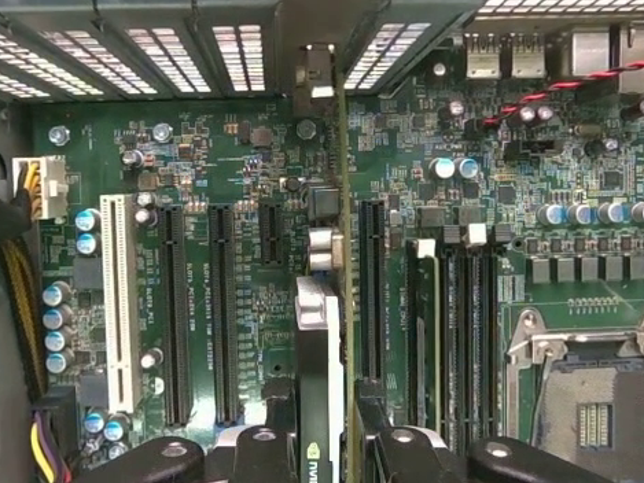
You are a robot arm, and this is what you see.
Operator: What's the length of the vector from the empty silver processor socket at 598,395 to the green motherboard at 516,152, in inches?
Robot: 4.3 inches
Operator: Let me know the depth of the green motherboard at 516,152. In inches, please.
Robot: 8.9 inches
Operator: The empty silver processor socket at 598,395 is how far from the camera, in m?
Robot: 0.238 metres
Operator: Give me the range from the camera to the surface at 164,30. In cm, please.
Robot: 12.4 centimetres
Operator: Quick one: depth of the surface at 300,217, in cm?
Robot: 22.2 centimetres
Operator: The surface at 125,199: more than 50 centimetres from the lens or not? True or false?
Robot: False
